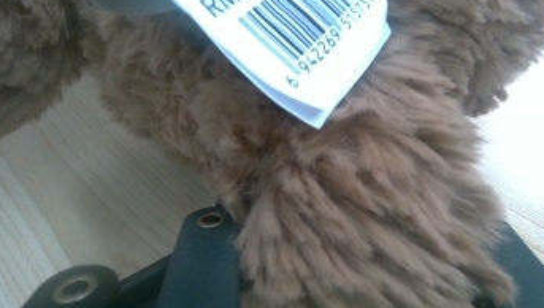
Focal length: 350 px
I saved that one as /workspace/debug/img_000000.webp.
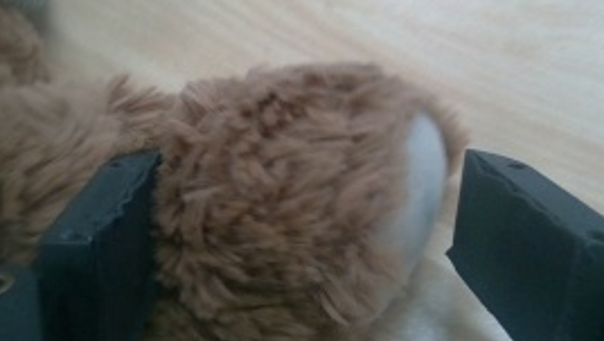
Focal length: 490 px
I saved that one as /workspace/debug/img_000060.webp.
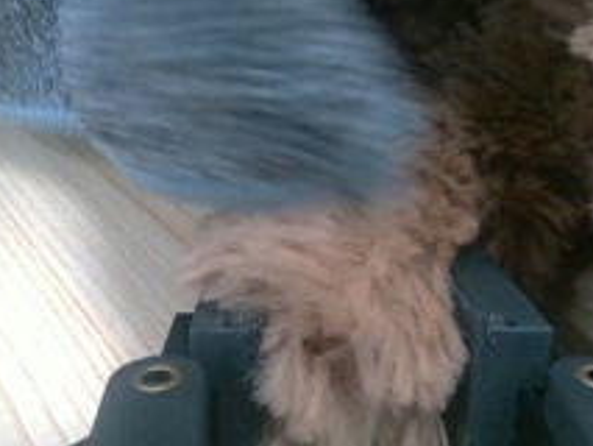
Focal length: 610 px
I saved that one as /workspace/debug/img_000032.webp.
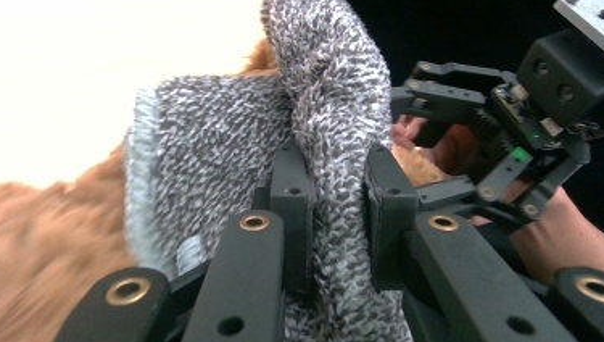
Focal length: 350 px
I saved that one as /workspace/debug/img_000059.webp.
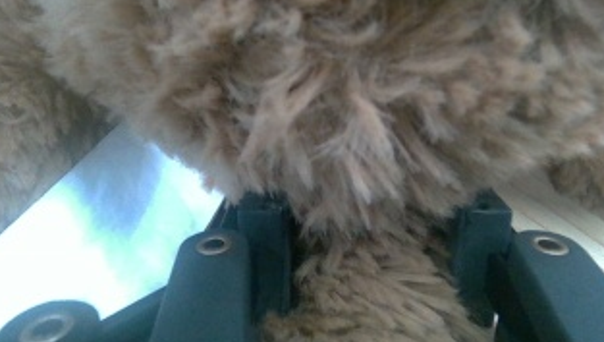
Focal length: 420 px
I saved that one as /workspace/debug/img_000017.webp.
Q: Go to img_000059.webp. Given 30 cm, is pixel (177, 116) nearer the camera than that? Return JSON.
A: {"answer": true}
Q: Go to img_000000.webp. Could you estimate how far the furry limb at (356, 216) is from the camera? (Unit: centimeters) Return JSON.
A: {"answer_cm": 6.3}
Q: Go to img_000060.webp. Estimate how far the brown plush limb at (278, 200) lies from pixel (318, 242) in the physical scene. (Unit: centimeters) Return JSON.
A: {"answer_cm": 1.0}
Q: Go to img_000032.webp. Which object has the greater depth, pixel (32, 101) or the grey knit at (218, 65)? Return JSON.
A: {"answer": "pixel (32, 101)"}
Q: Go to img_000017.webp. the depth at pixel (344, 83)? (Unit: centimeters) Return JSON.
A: {"answer_cm": 6.4}
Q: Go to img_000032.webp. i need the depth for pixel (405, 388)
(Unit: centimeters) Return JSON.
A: {"answer_cm": 7.1}
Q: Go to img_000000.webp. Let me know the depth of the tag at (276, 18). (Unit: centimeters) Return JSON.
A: {"answer_cm": 6.8}
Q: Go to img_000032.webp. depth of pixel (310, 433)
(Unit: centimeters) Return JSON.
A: {"answer_cm": 7.0}
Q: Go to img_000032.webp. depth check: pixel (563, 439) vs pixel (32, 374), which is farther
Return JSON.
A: {"answer": "pixel (32, 374)"}
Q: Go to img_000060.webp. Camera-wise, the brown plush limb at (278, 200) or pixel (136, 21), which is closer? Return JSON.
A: {"answer": "brown plush limb at (278, 200)"}
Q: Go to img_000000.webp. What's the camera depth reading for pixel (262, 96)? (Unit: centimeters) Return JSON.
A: {"answer_cm": 7.4}
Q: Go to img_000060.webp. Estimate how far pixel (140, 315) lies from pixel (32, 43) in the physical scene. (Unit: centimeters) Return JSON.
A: {"answer_cm": 14.0}
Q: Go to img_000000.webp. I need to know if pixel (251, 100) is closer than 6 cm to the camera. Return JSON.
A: {"answer": false}
